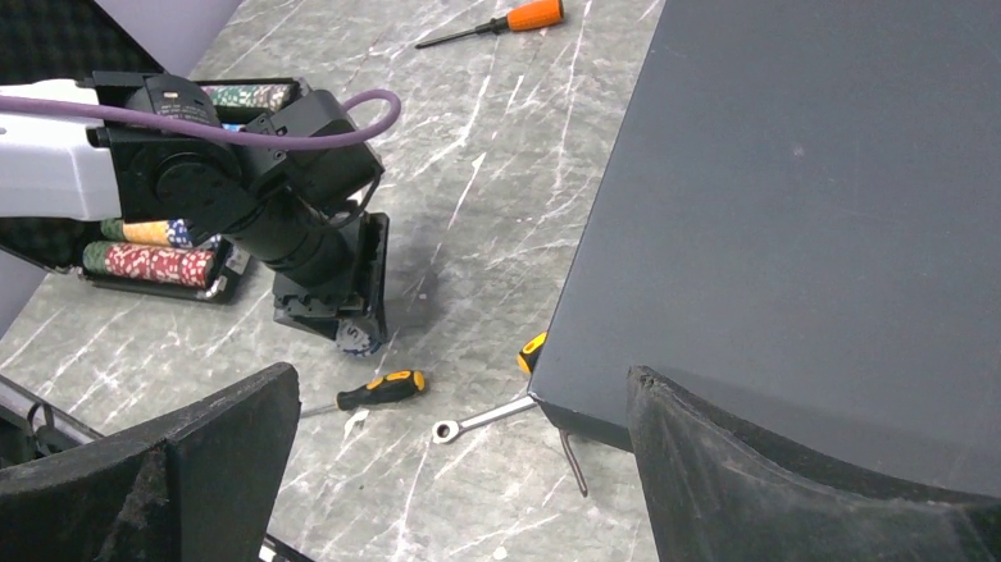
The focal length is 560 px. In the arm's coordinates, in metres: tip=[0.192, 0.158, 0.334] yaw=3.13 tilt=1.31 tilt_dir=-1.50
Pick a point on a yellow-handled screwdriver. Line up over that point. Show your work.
Yellow-handled screwdriver: pixel (400, 384)
Going straight down, the gripper lands at: (585, 493)
Error right in the image ~ -0.156 m
Error up in the image ~ 0.096 m
Image right, in the arm's axes = (cos(yaw), sin(yaw)) = (cos(3.13), sin(3.13)) = (-1.000, 0.012)
Image up, in the arm's axes = (-sin(yaw), cos(yaw)) = (-0.012, -1.000)
Move = error right * image right + error up * image up = -0.156 * (-1.000, 0.012) + 0.096 * (-0.012, -1.000) = (0.155, -0.098) m
Goal = tip + move = (0.192, 0.158) + (0.155, -0.098) = (0.347, 0.060) m
Length of the move = sqrt(0.155**2 + (-0.098)**2) = 0.183 m
Lined up before moving (within 0.02 m)? 0.183 >= 0.02, so no
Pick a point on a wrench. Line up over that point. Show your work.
Wrench: pixel (449, 429)
Going straight down, the gripper lands at: (585, 493)
Error right in the image ~ -0.118 m
Error up in the image ~ 0.059 m
Image right, in the arm's axes = (cos(yaw), sin(yaw)) = (cos(3.13), sin(3.13)) = (-1.000, 0.012)
Image up, in the arm's axes = (-sin(yaw), cos(yaw)) = (-0.012, -1.000)
Move = error right * image right + error up * image up = -0.118 * (-1.000, 0.012) + 0.059 * (-0.012, -1.000) = (0.117, -0.060) m
Goal = tip + move = (0.192, 0.158) + (0.117, -0.060) = (0.309, 0.098) m
Length of the move = sqrt(0.117**2 + (-0.060)**2) = 0.131 m
Lined up before moving (within 0.02 m)? 0.131 >= 0.02, so no
